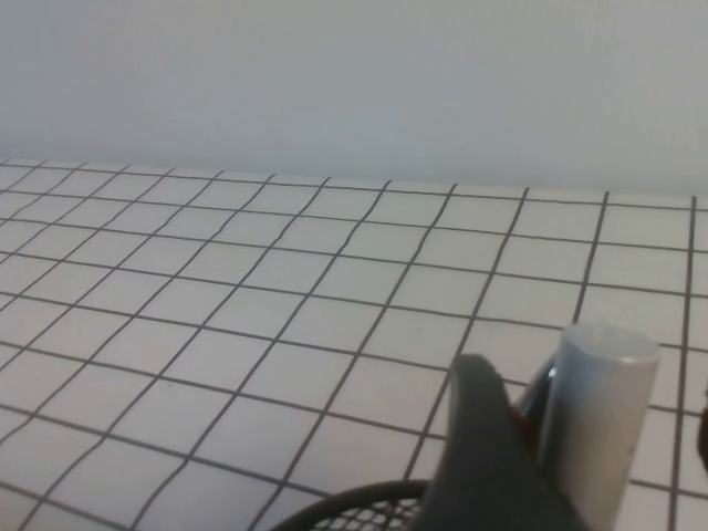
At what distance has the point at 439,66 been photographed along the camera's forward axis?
429 mm

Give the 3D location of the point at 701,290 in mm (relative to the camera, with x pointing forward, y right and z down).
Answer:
(344, 182, 9)

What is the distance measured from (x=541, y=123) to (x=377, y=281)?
0.484 ft

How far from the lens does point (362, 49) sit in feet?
1.45

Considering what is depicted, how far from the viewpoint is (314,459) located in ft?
0.96

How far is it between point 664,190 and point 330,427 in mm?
265

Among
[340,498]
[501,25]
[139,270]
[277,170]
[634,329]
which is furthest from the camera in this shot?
[277,170]

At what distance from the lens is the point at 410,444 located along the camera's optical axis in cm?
29.1

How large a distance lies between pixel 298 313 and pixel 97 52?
30.1 centimetres

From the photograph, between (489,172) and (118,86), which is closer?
(489,172)

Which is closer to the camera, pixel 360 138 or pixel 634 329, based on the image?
pixel 634 329

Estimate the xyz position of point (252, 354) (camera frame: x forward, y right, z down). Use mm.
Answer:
(360, -50, 44)

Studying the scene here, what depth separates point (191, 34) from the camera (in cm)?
48.9

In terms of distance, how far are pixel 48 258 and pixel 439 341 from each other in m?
0.31

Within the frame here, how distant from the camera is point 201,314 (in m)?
0.40

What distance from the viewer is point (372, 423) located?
1.002 feet

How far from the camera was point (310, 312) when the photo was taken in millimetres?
384

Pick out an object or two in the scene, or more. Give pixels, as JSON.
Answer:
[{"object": "grey pen", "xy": [593, 416]}]
